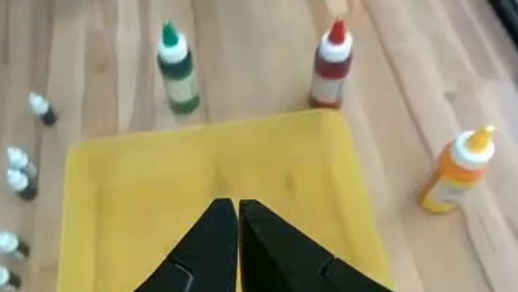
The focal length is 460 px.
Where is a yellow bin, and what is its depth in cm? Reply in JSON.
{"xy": [147, 177], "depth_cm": 47.8}
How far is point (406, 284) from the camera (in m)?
0.397
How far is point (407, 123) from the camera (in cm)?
47.8
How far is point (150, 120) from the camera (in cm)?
51.8
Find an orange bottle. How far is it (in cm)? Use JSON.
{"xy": [466, 155], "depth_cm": 35.2}
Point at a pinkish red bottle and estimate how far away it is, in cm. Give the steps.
Position in the image: (333, 53)
Edge pixels: (314, 61), (349, 66)
Apparent span = sqrt((349 - 314)**2 + (66 - 61)**2) = 35 px
Real span ~ 3.3 cm
Distance = focal length * real span / apparent span = 460 * 3.3 / 35 = 43.4 cm
